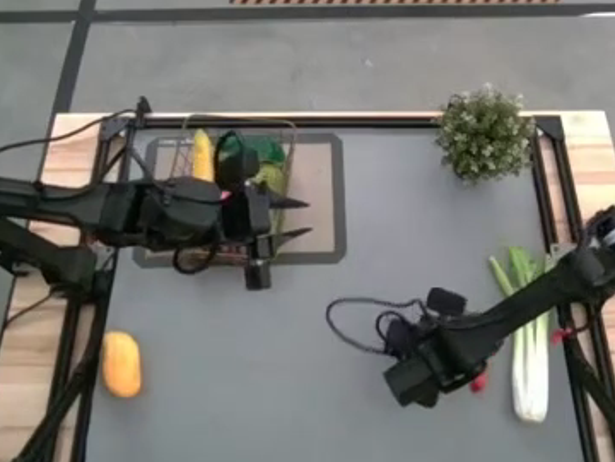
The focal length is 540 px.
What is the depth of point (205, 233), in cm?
68.1
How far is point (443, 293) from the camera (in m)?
0.887
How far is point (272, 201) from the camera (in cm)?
72.8
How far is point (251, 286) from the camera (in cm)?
69.6
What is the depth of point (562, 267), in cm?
65.8
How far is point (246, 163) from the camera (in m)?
0.712
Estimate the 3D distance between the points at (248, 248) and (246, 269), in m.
0.027
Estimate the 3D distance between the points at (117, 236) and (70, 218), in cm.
6.2
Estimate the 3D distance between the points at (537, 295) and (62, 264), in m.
0.721
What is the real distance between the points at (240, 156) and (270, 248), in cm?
12.8
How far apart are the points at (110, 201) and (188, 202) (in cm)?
11.6
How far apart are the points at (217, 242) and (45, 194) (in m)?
0.214
